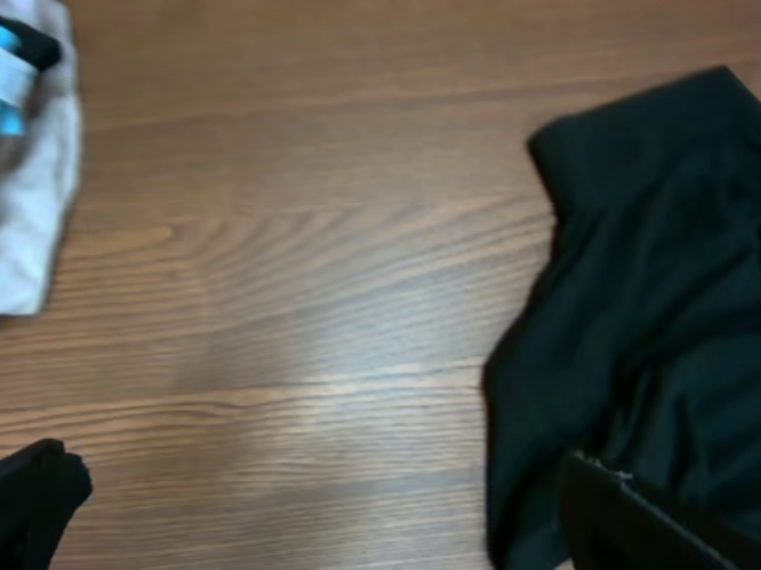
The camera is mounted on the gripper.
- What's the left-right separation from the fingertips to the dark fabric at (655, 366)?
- Maybe 9.5 in to the right.
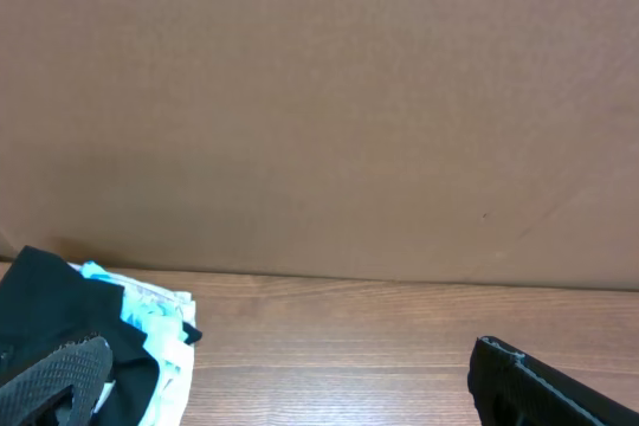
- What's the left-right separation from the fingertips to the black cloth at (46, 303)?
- Maybe 11.0 in to the left.
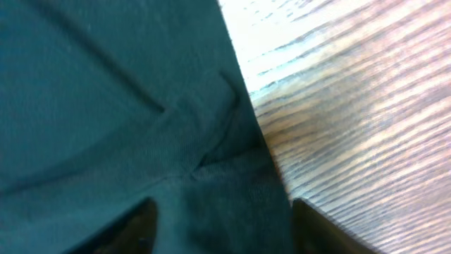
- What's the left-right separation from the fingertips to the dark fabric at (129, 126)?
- Maybe 2.5 in to the left.
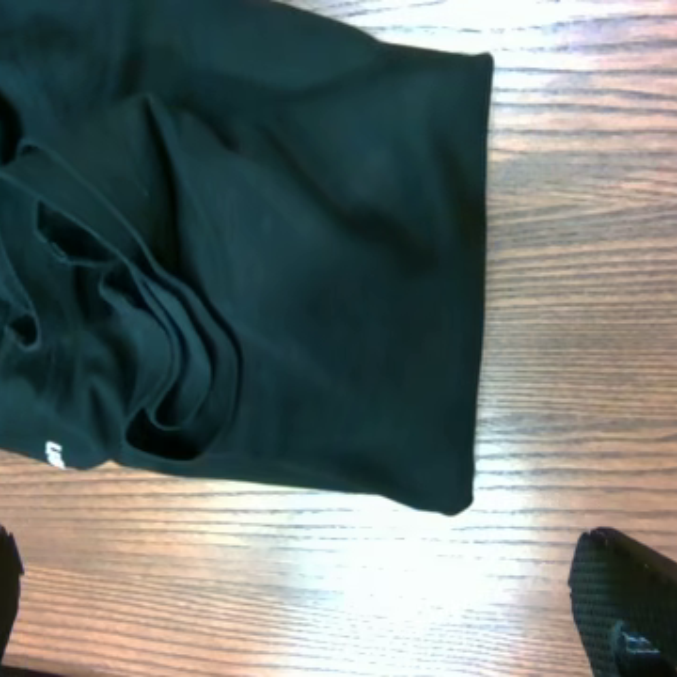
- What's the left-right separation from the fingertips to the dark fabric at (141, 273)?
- Maybe 2.3 in to the left.
